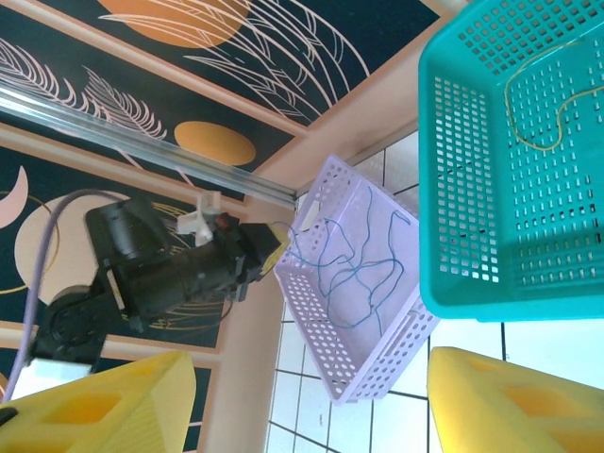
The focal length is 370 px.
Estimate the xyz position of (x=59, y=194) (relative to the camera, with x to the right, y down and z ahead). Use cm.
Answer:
(-47.5, -7.0, 72.6)

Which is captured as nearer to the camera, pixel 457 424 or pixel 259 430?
pixel 457 424

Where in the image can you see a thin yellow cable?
(559,126)

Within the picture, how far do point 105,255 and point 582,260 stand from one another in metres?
0.456

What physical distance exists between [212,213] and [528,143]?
0.379 metres

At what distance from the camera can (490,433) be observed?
64mm

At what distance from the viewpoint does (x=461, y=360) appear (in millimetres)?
80

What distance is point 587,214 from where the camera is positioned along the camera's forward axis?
0.355 metres

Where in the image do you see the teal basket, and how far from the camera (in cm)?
(473,216), 41.5 cm

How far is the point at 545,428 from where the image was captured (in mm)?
57

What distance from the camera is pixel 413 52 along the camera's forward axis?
50.7 centimetres

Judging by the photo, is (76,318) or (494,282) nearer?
(76,318)

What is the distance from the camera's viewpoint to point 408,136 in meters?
0.626

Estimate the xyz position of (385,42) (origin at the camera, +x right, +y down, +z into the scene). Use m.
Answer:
(0.113, -0.252, 0.498)

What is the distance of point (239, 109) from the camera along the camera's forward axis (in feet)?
2.222

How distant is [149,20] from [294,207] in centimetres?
56.0

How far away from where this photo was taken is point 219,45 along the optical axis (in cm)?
53.9

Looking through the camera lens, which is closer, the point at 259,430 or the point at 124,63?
the point at 124,63

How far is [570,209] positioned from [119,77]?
68.1 cm
